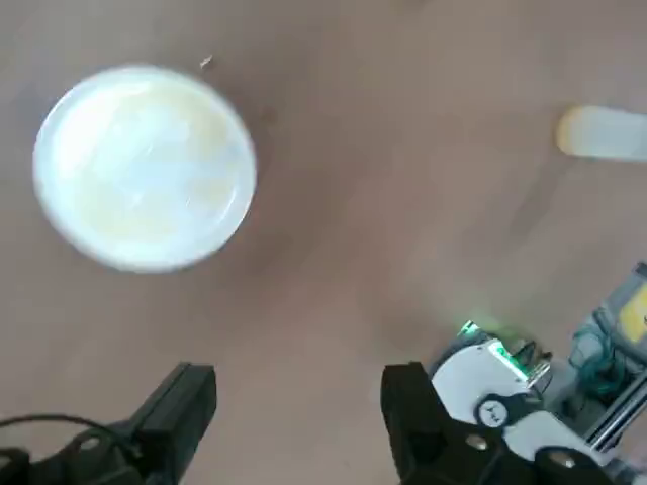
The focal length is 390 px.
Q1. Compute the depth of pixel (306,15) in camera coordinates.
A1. 372 mm

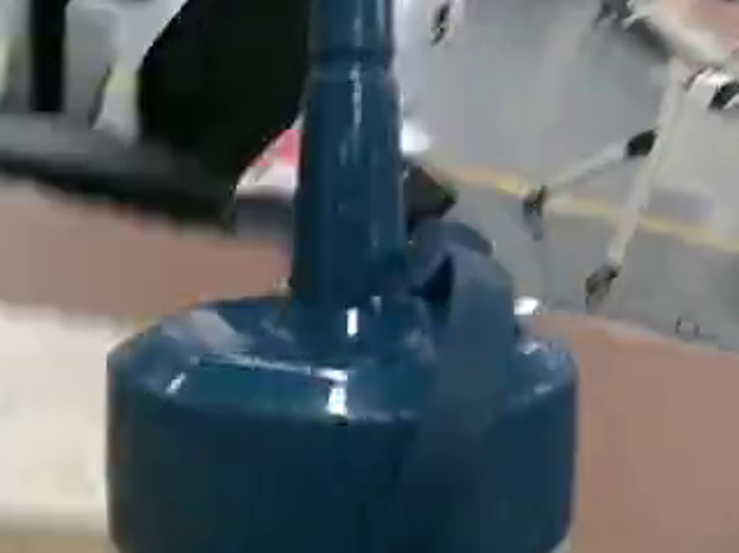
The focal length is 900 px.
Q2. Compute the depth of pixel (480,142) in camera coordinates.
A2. 3363 mm

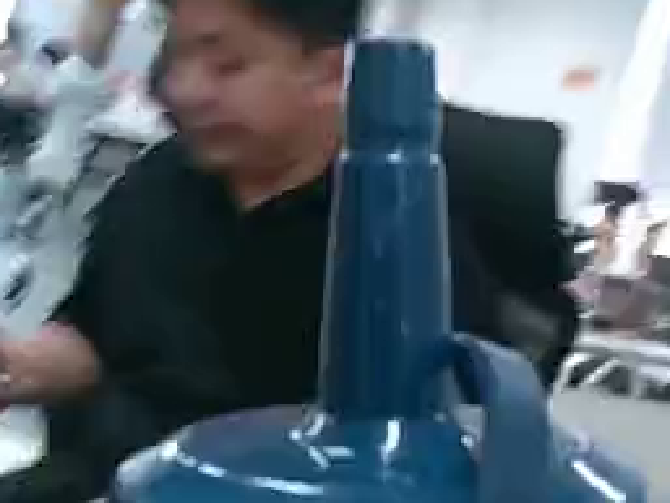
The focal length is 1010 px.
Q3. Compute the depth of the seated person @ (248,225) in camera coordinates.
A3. 988 mm

